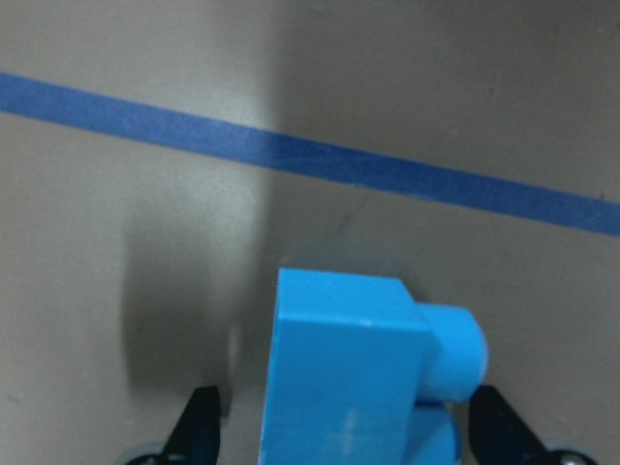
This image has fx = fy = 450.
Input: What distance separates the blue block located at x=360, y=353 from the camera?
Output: about 10.7 centimetres
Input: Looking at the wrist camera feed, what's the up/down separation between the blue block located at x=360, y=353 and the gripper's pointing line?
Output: 3.5 centimetres up
